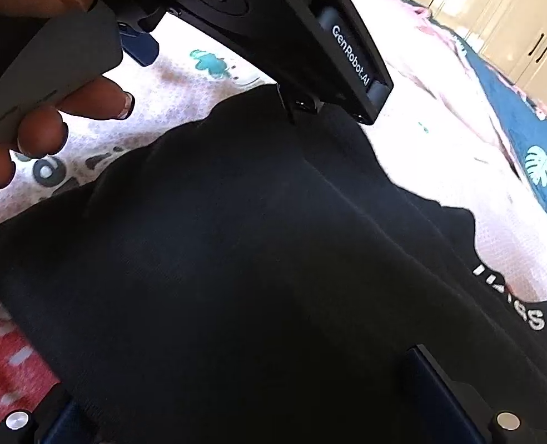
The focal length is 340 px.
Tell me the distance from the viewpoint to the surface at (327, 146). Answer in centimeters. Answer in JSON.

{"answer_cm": 17.8}

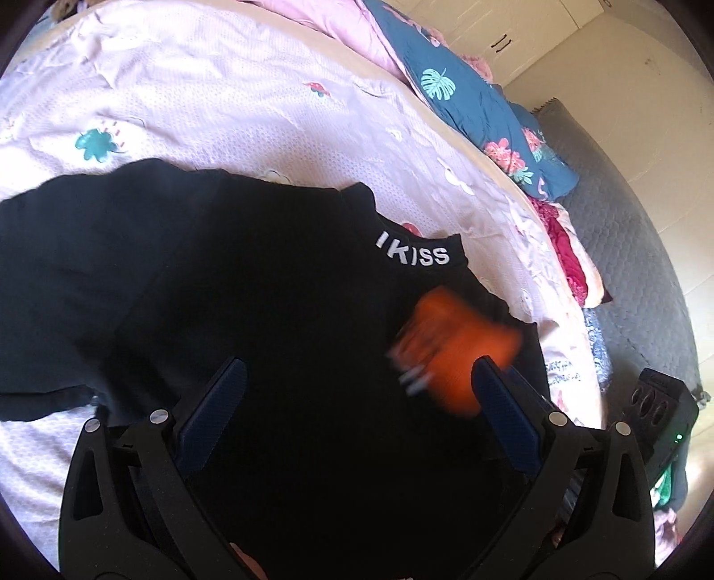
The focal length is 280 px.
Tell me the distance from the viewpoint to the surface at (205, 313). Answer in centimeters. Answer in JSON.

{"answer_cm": 12.8}

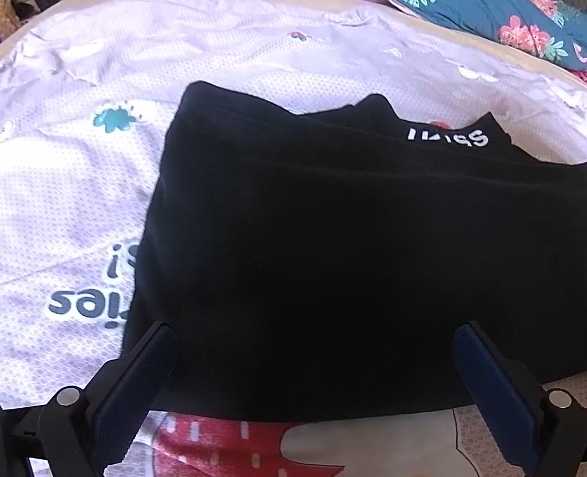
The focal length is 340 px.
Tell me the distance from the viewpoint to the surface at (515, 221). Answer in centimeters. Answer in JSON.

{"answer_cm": 20.8}

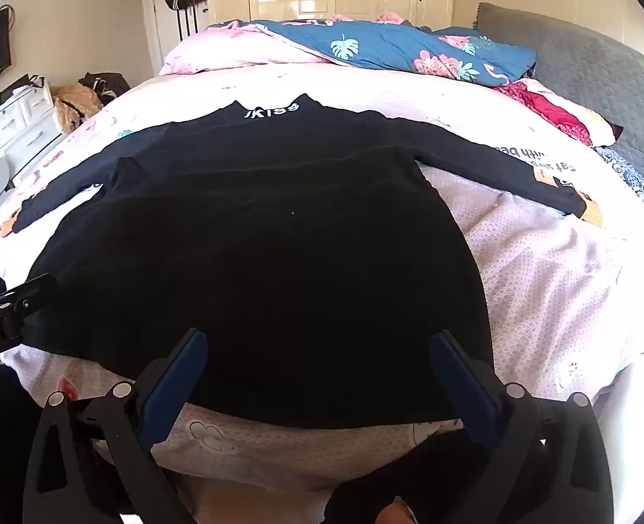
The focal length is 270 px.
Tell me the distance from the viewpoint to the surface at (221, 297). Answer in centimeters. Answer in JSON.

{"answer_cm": 16.2}

